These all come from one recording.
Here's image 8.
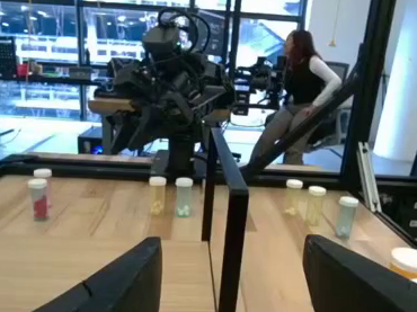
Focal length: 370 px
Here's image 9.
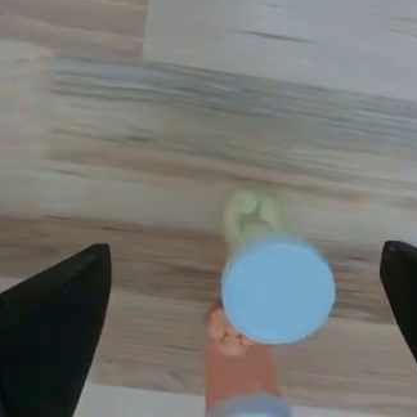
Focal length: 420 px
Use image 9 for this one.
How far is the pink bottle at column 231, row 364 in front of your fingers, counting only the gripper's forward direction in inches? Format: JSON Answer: {"answer_in": 0.5}
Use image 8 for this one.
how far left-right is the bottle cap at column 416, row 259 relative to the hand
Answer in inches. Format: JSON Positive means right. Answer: {"right_in": 8.5}
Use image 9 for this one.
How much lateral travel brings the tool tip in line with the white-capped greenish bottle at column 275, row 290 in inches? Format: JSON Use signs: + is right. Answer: {"right_in": 0.2}
